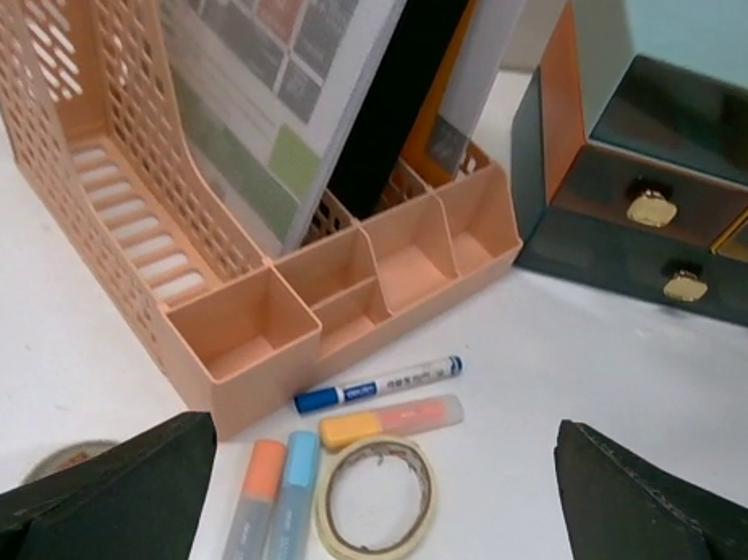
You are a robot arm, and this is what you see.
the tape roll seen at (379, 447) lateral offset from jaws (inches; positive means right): -0.6
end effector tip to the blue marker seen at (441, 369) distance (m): 0.379
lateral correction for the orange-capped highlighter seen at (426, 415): right
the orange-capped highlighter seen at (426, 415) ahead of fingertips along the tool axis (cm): 20.3
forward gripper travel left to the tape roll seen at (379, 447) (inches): 6.8
